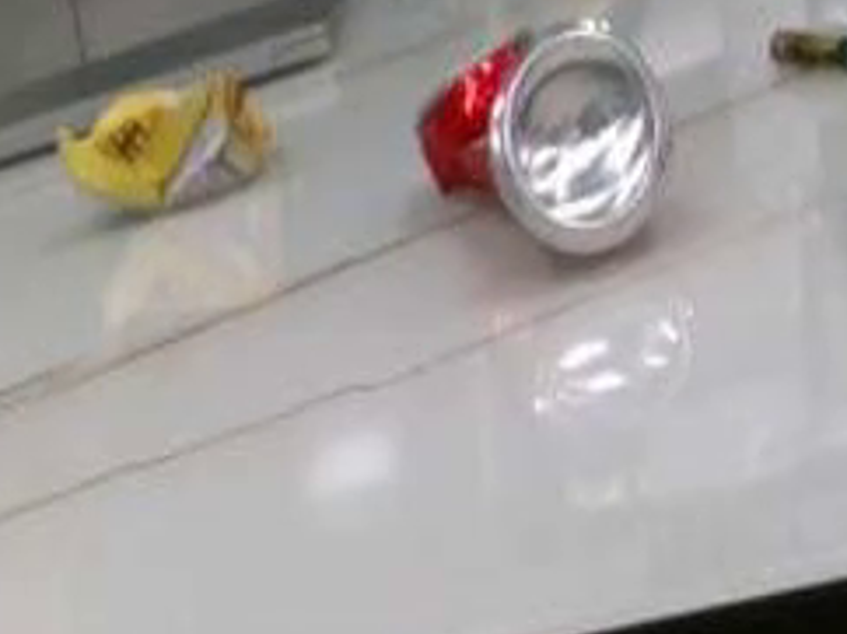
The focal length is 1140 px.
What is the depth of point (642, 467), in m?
0.262
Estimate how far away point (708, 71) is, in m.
0.485
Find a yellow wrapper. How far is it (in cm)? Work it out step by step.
Position in the image: (166, 148)
Opposite edges: (72, 171), (269, 122)
Size in the image = √((269 - 72)² + (171 - 122)²) = 203 px
Physical size ≈ 9.9 cm
Depth = focal length × physical size / size in the image = 1140 × 9.9 / 203 = 55.6 cm
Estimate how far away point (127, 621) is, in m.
0.276
